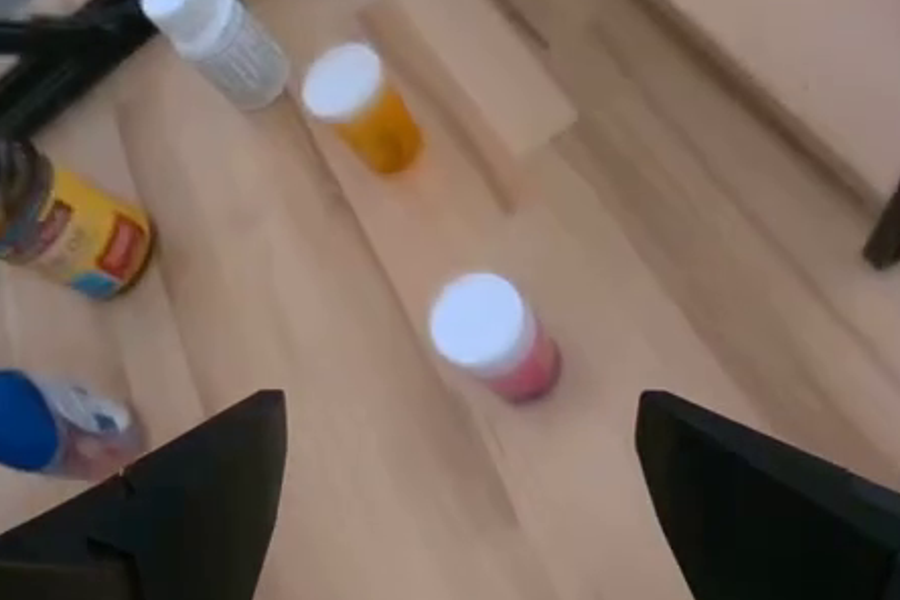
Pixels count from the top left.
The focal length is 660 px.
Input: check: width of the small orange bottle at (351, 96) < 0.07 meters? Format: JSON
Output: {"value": true}
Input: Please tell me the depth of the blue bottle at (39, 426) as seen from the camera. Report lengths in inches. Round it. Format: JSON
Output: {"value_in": 13}
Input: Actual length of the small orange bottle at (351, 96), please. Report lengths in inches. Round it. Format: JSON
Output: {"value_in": 3}
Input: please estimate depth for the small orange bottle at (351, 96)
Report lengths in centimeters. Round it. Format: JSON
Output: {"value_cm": 34}
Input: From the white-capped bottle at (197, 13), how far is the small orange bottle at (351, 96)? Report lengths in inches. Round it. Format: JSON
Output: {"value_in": 5}
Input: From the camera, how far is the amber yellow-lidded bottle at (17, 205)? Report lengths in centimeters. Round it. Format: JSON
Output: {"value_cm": 37}
